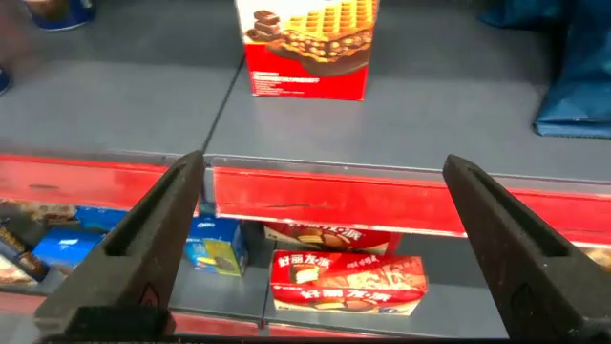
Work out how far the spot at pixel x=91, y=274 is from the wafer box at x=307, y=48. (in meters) 0.235 m
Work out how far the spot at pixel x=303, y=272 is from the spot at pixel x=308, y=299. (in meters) 0.052 m
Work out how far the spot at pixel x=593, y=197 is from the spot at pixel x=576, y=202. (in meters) 0.011 m
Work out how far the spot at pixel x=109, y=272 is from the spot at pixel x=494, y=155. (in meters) 0.261 m
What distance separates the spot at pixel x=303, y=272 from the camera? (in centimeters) 49.1 cm
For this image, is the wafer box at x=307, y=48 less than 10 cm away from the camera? No
